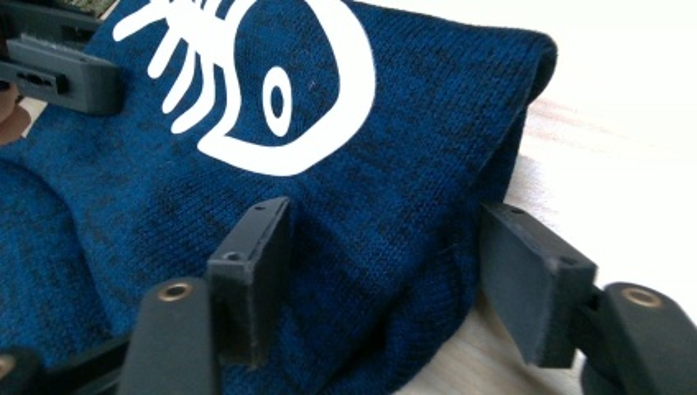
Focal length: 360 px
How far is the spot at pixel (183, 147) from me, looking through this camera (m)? Around 0.147 metres.
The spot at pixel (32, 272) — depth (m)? The depth is 0.146 metres.
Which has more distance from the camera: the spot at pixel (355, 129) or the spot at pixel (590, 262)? the spot at pixel (355, 129)
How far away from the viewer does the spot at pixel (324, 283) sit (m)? Estimated at 0.090 metres.
